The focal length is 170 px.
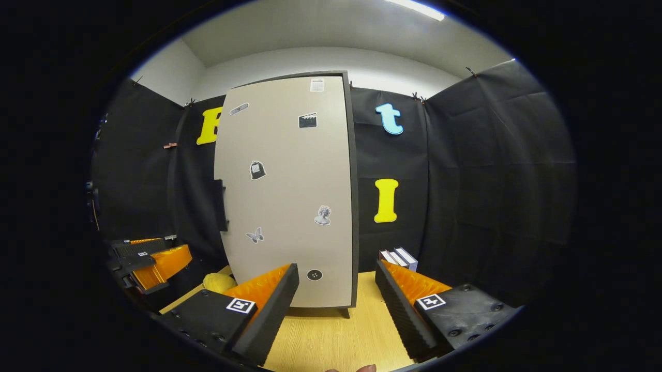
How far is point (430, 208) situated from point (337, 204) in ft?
2.685

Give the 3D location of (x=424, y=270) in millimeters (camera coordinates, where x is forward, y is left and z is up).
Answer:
(844, -610, -605)

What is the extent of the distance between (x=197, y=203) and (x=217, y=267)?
0.462 metres

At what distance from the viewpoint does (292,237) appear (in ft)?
1.090

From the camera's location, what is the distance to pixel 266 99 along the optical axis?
1.036ft

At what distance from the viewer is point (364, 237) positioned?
91.6 cm

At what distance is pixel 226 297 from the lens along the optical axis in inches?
2.52

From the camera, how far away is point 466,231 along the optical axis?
0.616 metres

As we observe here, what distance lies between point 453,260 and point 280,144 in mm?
1011

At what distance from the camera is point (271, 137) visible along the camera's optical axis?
32.2 cm

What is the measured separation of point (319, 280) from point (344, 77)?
585mm

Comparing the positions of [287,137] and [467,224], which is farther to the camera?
[467,224]

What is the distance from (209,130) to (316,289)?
1.011 metres

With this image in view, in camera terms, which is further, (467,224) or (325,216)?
(467,224)

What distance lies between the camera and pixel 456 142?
687 millimetres

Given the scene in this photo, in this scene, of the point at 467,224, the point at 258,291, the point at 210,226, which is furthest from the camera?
the point at 210,226

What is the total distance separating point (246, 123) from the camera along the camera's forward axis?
31.5 centimetres

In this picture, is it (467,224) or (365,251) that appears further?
(365,251)

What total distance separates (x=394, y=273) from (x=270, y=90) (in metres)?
0.454

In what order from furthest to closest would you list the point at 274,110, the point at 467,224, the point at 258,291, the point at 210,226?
the point at 210,226, the point at 467,224, the point at 274,110, the point at 258,291

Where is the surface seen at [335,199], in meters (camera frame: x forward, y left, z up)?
(0.338, -0.007, -0.023)

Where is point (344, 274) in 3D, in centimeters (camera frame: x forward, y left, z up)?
(34.5, -3.0, -22.5)

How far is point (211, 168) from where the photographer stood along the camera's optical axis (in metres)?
0.725
